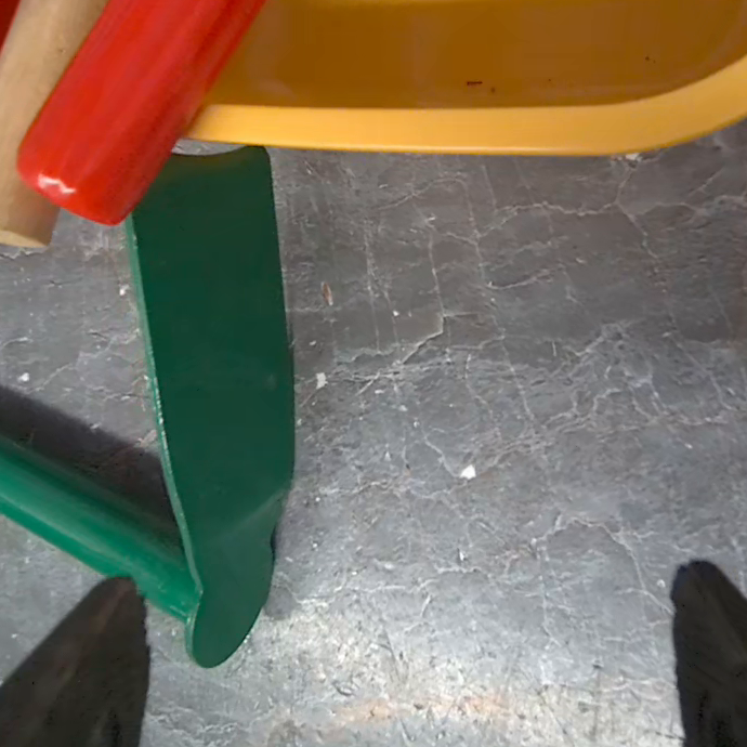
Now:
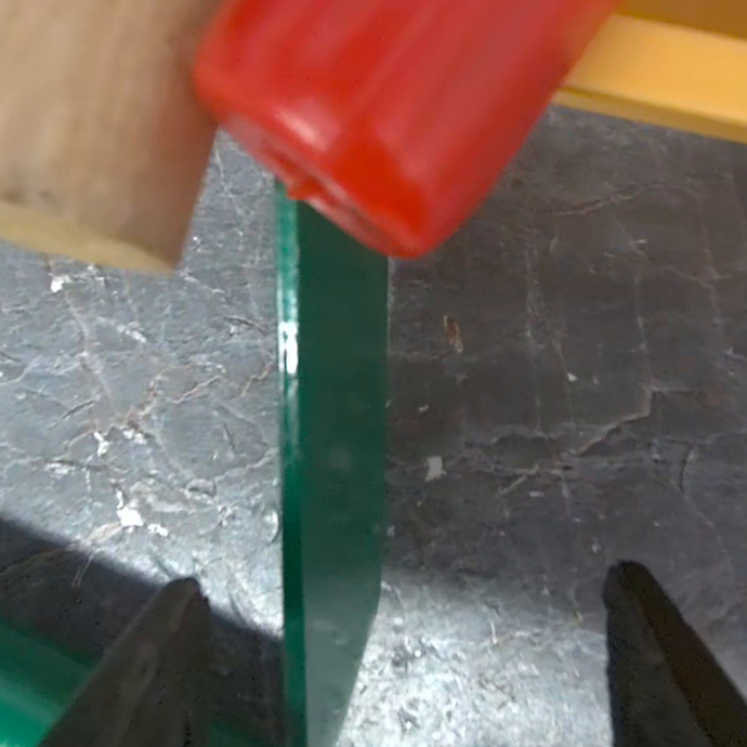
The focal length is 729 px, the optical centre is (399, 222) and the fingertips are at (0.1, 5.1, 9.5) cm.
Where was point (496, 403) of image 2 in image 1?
[352, 335]
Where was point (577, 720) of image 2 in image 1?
[410, 538]
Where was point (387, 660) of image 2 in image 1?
[300, 505]
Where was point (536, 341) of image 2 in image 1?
[373, 292]
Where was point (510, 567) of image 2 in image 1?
[366, 440]
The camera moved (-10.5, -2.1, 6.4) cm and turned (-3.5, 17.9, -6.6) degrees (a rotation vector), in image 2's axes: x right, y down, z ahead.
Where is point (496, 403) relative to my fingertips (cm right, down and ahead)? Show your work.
Same point in image 1: (352, 335)
Lens distortion: small
With the camera's turn undone = (352, 335) rotated by (3.5, -17.9, 6.6) degrees = (101, 276)
Disparity in x = 101 - 496 = -395 px
Pixels from centre = 101 - 399 = -298 px
Depth = (focal length · move right - pixels from centre · move ahead) / disparity = (729 · (-10.5) - (-298) · 6.4) / (-395) = (-7654.5 - (-1907.2)) / (-395) = -5747.3 / (-395) = 14.6 cm
Right of the camera ≈ 1.9 cm
Down from the camera ≈ 3.3 cm
From the fingertips = (right, down, depth) - fingertips = (1.9, 3.3, 14.6) - (0.1, 5.1, 9.5) = (1.8, -1.8, 5.1) cm
Between the fingers? no
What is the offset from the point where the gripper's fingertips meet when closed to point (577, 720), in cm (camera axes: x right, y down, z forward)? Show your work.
Same point in image 1: (410, 538)
Lens distortion: small
With the camera's turn undone = (410, 538) rotated by (3.5, -17.9, 6.6) degrees = (143, 487)
Disparity in x = 143 - 577 = -434 px
Pixels from centre = 143 - 399 = -256 px
Depth = (focal length · move right - pixels from centre · move ahead) / disparity = (729 · (-10.5) - (-256) · 6.4) / (-434) = (-7654.5 - (-1638.4)) / (-434) = -6016.1 / (-434) = 13.9 cm
Right of the camera ≈ 3.4 cm
Down from the camera ≈ 8.9 cm
From the fingertips = (right, down, depth) - fingertips = (3.4, 8.9, 13.9) - (0.1, 5.1, 9.5) = (3.3, 3.8, 4.4) cm
Between the fingers? no
